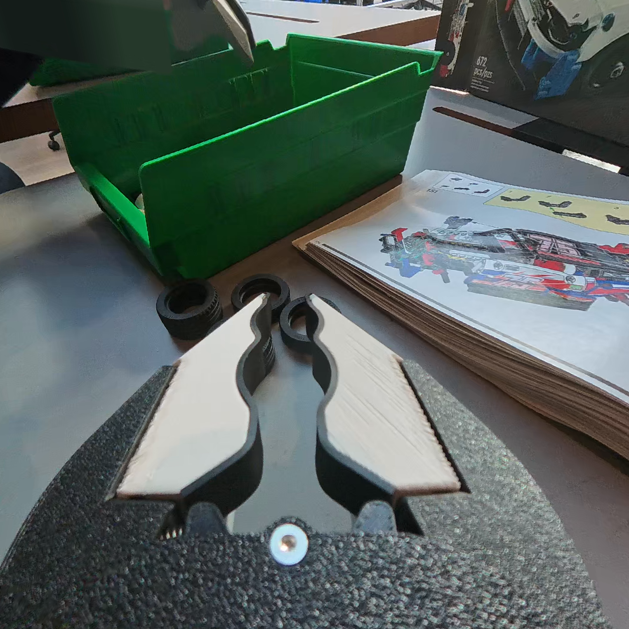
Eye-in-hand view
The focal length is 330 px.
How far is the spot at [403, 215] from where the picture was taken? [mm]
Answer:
301 mm
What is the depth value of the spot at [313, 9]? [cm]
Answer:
77.9 cm
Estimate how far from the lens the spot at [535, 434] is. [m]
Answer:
0.180 m
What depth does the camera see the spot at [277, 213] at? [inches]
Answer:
11.0 in
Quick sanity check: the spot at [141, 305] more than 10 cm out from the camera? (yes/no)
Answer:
Yes
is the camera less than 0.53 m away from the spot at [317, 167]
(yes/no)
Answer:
Yes
